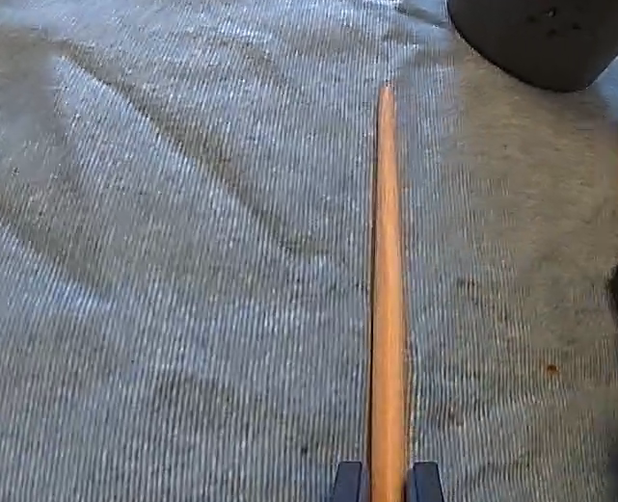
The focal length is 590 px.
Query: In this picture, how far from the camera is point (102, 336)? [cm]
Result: 13.0
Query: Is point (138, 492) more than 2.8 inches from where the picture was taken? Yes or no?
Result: yes
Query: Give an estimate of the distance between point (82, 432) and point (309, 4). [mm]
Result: 168
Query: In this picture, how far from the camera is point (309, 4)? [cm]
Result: 21.1
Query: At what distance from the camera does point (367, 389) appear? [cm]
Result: 13.8
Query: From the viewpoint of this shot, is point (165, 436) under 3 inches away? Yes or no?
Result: no
